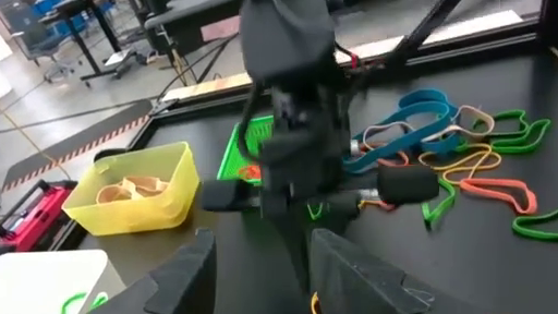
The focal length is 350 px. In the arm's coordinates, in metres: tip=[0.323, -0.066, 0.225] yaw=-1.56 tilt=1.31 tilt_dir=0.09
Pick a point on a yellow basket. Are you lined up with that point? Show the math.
Yellow basket: pixel (158, 212)
Spot straight below the gripper: below the picture
Error right in the picture: about -0.175 m
Error up in the picture: about 0.291 m
Picture right, in the arm's axes = (cos(yaw), sin(yaw)) = (cos(-1.56), sin(-1.56)) = (0.011, -1.000)
Picture up, in the arm's axes = (-sin(yaw), cos(yaw)) = (1.000, 0.011)
Move = error right * picture right + error up * picture up = -0.175 * (0.011, -1.000) + 0.291 * (1.000, 0.011) = (0.289, 0.178) m
New position = tip + move = (0.323, -0.066) + (0.289, 0.178) = (0.612, 0.112) m
Length of the move = sqrt(0.289^2 + 0.178^2) = 0.339 m
Lined up (within 0.02 m)? 0.339 >= 0.02, so no
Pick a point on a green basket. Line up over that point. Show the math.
Green basket: pixel (233, 162)
Spot straight below the gripper: below the picture
Error right in the picture: about -0.064 m
Error up in the picture: about 0.346 m
Picture right, in the arm's axes = (cos(yaw), sin(yaw)) = (cos(-1.56), sin(-1.56)) = (0.011, -1.000)
Picture up, in the arm's axes = (-sin(yaw), cos(yaw)) = (1.000, 0.011)
Move = error right * picture right + error up * picture up = -0.064 * (0.011, -1.000) + 0.346 * (1.000, 0.011) = (0.345, 0.068) m
New position = tip + move = (0.323, -0.066) + (0.345, 0.068) = (0.668, 0.002) m
Length of the move = sqrt(0.345^2 + 0.068^2) = 0.352 m
Lined up before moving (within 0.02 m)? 0.352 >= 0.02, so no
